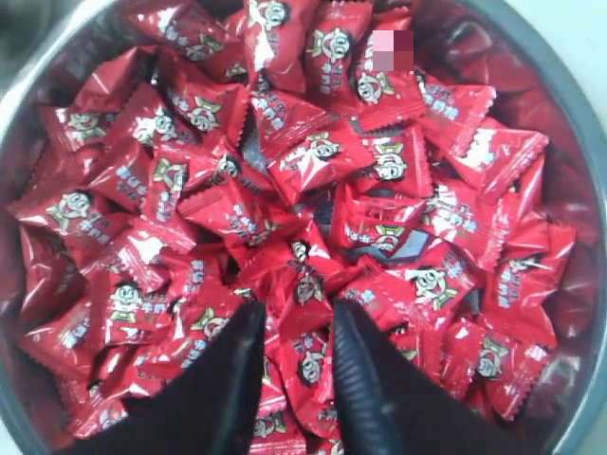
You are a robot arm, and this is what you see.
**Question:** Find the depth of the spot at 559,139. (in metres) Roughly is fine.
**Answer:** 0.16 metres, roughly.

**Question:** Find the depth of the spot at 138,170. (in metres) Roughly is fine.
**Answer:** 0.18 metres, roughly.

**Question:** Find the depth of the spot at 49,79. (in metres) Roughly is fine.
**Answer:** 0.18 metres, roughly.

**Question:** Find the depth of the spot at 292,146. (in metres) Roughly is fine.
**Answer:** 0.19 metres, roughly.

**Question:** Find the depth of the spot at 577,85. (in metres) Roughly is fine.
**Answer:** 0.15 metres, roughly.

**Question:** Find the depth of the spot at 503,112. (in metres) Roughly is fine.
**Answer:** 0.18 metres, roughly.

